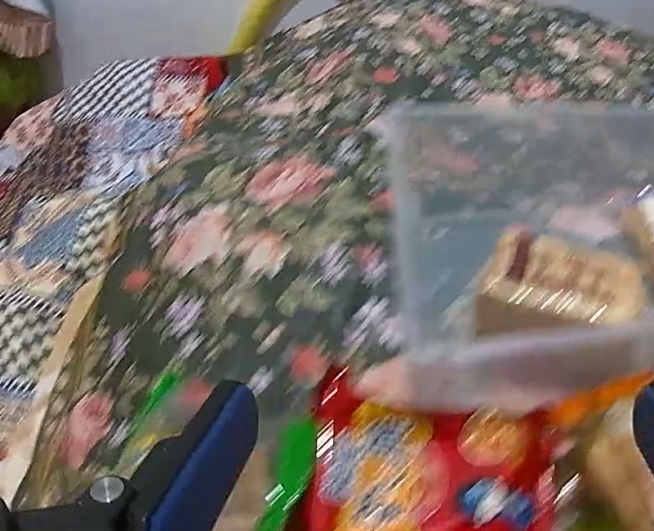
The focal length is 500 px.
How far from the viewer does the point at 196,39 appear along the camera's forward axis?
1462 mm

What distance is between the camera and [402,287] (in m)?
0.186

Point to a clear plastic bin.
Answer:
[429, 252]

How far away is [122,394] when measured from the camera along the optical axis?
275mm

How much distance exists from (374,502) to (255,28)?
59.82 inches

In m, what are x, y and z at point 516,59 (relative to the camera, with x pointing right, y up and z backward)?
(0.239, 0.274, -0.586)

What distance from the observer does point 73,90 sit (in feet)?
2.974

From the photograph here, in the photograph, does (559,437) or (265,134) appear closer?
(559,437)

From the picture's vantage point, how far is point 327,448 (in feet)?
0.602

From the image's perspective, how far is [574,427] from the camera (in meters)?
0.163

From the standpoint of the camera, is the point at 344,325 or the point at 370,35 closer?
the point at 344,325

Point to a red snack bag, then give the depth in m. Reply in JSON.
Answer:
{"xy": [423, 496], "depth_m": 0.174}

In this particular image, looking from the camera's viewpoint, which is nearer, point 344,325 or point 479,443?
point 479,443

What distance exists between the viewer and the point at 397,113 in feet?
0.860

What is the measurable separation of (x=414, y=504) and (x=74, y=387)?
0.250 meters

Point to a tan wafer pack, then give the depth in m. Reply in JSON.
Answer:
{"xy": [559, 285], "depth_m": 0.194}

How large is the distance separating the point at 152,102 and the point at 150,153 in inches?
4.37

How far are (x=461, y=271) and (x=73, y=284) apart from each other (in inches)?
19.77

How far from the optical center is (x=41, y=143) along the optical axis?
88.9 cm

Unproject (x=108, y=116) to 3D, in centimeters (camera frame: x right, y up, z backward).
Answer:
(-43.8, 27.6, -88.0)
